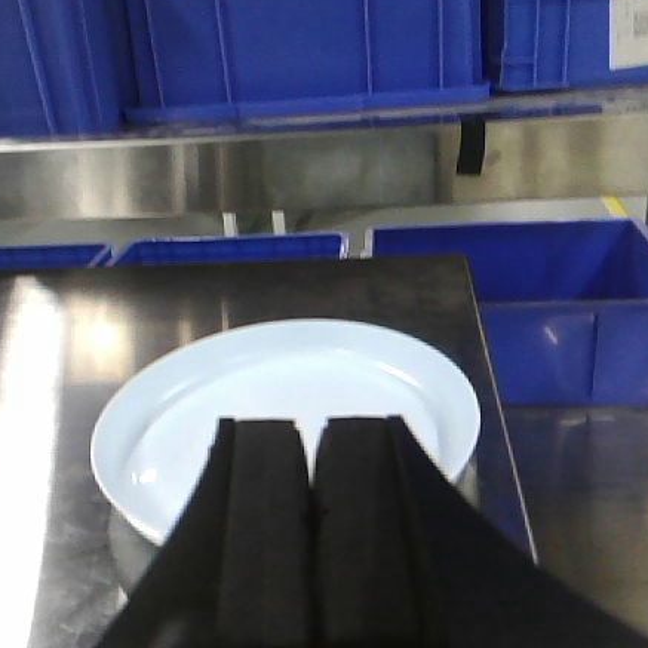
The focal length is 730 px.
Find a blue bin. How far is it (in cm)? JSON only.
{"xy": [254, 25], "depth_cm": 69.3}
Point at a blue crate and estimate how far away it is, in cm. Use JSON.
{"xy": [590, 306], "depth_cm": 103.6}
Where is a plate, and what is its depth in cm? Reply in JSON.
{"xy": [310, 372], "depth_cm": 41.9}
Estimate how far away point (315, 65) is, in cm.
70.8
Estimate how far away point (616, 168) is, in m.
0.528
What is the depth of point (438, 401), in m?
0.376
